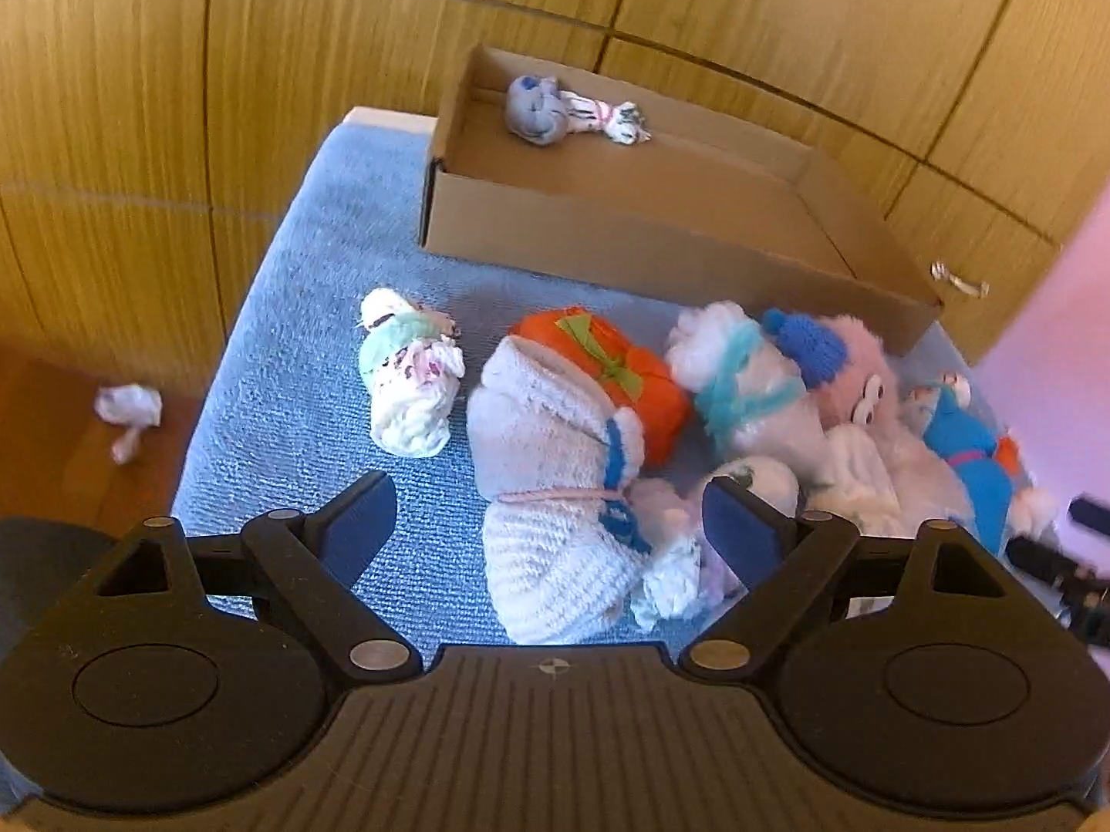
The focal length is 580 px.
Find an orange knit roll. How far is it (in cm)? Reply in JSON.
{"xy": [632, 370], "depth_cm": 21.8}
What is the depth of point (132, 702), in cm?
4.2
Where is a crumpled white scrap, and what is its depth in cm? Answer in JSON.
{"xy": [127, 409], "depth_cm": 65.1}
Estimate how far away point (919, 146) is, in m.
0.485
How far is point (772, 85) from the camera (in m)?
0.441
